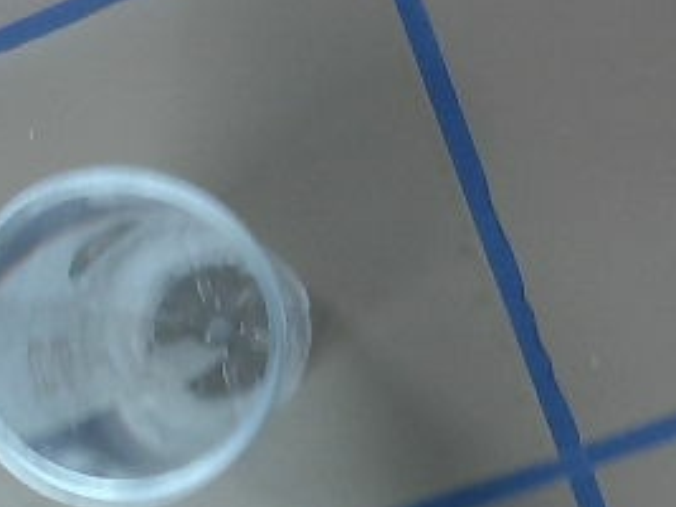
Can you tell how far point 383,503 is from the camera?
Close to 46.4 centimeters.
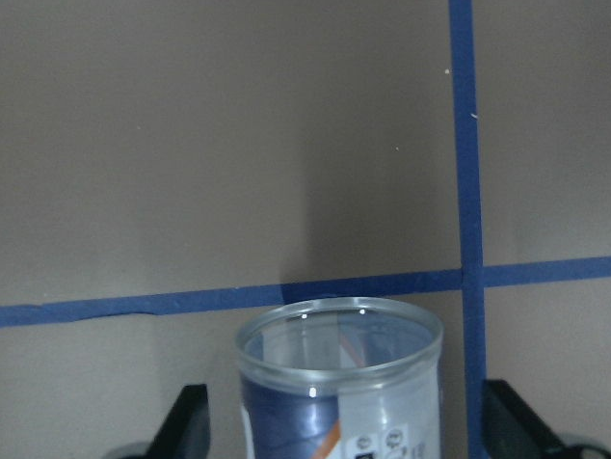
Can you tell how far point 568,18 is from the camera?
Close to 18.5 centimeters.
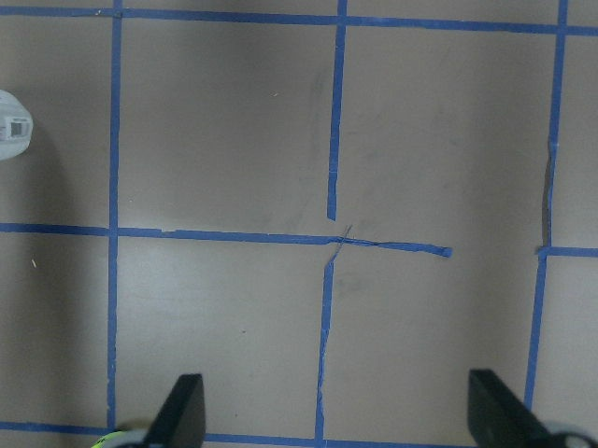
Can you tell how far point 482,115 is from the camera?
Close to 47.2 centimeters.
